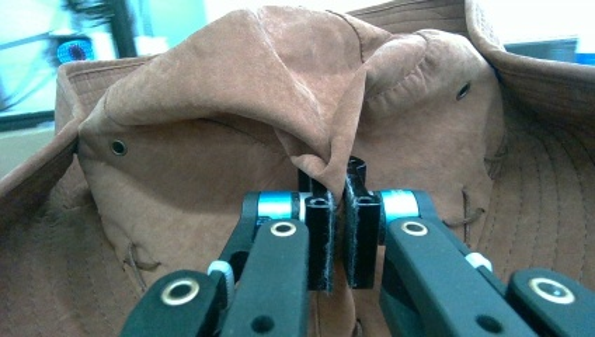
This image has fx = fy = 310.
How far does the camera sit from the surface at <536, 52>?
1.41 m

